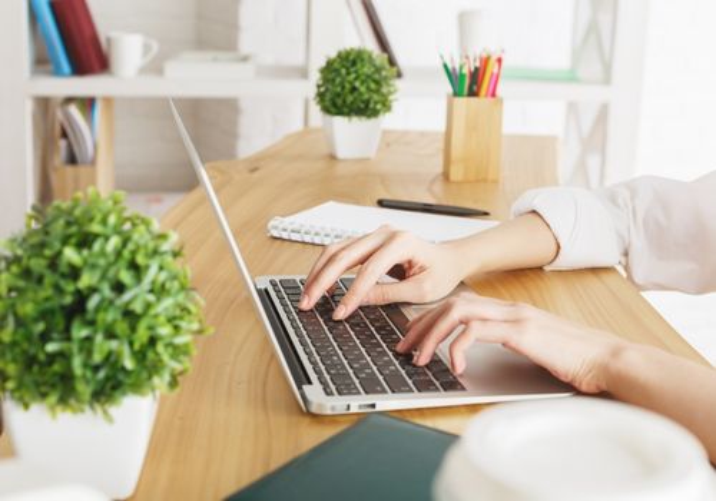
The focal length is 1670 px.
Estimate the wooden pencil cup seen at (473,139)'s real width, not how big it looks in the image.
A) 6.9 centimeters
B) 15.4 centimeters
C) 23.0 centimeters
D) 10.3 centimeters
A
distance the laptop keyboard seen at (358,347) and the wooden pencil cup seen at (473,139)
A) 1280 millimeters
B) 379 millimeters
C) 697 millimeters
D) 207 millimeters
C
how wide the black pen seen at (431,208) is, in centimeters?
1.0 centimeters
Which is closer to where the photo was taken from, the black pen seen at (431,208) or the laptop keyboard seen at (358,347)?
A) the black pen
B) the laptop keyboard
B
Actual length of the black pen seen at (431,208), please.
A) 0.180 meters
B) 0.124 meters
B
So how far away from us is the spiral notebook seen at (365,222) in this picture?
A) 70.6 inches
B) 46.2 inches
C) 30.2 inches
A
